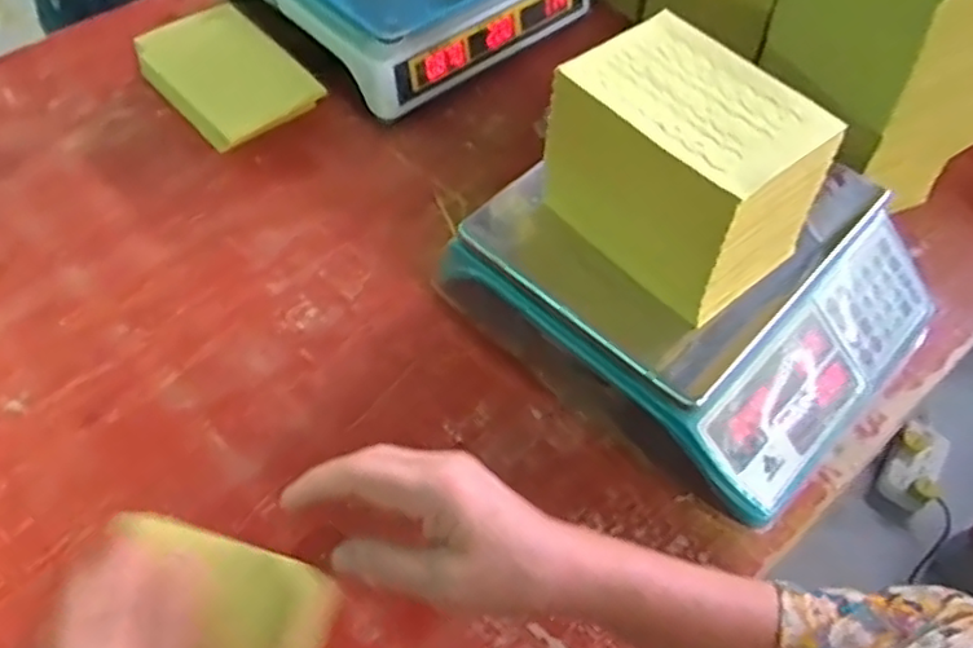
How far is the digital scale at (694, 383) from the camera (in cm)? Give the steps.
Edge pixels: (535, 165), (853, 425)
Physical size ≈ 34.3 cm
Size in the image = sqrt((853 - 535)^2 + (425 - 165)^2) = 411 px
Focal length ≈ 740 px
Distance = focal length * physical size / size in the image = 740 * 34.3 / 411 = 61.8 cm
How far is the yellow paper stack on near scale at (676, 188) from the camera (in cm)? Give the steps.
Edge pixels: (551, 83), (797, 243)
Physical size ≈ 21.5 cm
Size in the image = sqrt((797 - 551)^2 + (243 - 83)^2) = 293 px
Distance = focal length * physical size / size in the image = 740 * 21.5 / 293 = 54.3 cm
